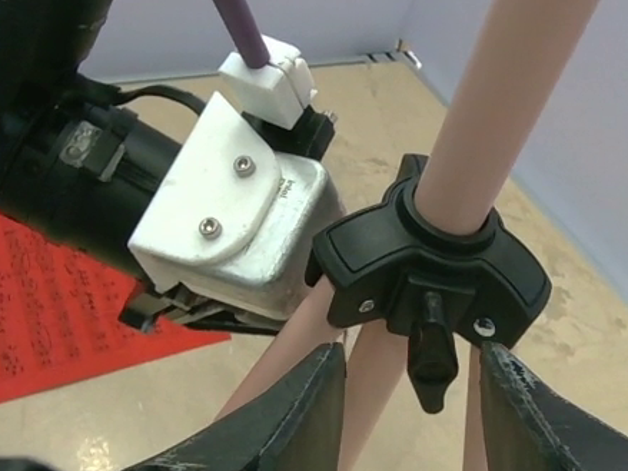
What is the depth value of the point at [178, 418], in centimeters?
43.5 cm
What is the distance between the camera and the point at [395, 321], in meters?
0.158 m
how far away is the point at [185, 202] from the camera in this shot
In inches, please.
7.0 in
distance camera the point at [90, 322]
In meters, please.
0.476 m
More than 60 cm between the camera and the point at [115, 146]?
No
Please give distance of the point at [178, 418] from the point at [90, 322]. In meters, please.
0.100 m
